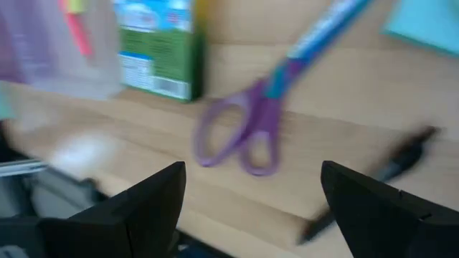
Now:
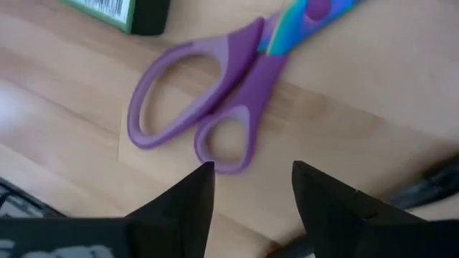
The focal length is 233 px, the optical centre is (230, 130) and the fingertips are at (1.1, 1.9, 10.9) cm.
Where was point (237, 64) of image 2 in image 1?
[253, 107]
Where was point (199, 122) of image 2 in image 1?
[238, 144]
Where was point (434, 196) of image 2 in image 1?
[401, 173]
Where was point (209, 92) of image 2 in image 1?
[240, 126]
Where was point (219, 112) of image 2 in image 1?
[250, 137]
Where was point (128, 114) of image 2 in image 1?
[193, 146]
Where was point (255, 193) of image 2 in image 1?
[285, 186]
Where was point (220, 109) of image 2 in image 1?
[250, 134]
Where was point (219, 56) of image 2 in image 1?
[240, 103]
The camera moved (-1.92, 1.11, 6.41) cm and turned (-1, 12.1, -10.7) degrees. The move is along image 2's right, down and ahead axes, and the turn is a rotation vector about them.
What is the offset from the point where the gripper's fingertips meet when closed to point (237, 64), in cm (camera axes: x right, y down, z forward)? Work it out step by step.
Match in image 1: (253, 107)
Lens distortion: small
Corrected for the turn = (253, 107) rotated by (1, -12.1, 10.7) degrees = (208, 103)
Shift in y = 103 - 64 = 39 px
Pixels from centre = 103 - 130 = -27 px
Depth = (focal length · move down - pixels from centre · move ahead) / shift = (233 · 1.11 - (-27) · 6.41) / 39 = (258.63 - (-173.07)) / 39 = 431.7 / 39 = 11.1 cm
Right of the camera = (x - centre x) · depth / focal length = (237 - 230) · 11.1 / 233 = 0.3 cm
Down from the camera = (y - centre y) · depth / focal length = (64 - 130) · 11.1 / 233 = -3.1 cm
Offset = (right, down, depth) - fingertips = (0.3, -3.1, 11.1) - (1.1, 1.9, 10.9) = (-0.8, -5.0, 0.2) cm
Between the fingers? no
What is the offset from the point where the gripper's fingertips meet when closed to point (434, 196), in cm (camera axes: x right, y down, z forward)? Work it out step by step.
Match in image 1: (401, 173)
Lens distortion: small
Corrected for the turn = (401, 173) rotated by (1, -12.1, 10.7) degrees = (326, 187)
Shift in x = 326 - 434 = -108 px
Pixels from centre = 326 - 230 = 96 px
Depth = (focal length · move right - pixels from centre · move ahead) / shift = (233 · (-1.92) - 96 · 6.41) / (-108) = (-447.36 - 615.36) / (-108) = -1062.72 / (-108) = 9.8 cm
Right of the camera = (x - centre x) · depth / focal length = (434 - 230) · 9.8 / 233 = 8.6 cm
Down from the camera = (y - centre y) · depth / focal length = (196 - 130) · 9.8 / 233 = 2.8 cm
Offset = (right, down, depth) - fingertips = (8.6, 2.8, 9.8) - (1.1, 1.9, 10.9) = (7.5, 0.9, -1.1) cm
Between the fingers? no
